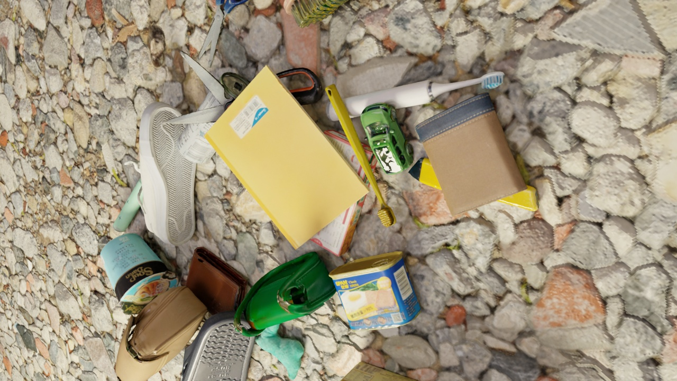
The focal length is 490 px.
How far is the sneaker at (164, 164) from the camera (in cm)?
80.4
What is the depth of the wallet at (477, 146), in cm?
53.4
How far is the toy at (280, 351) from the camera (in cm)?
77.2
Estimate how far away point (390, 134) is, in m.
0.568
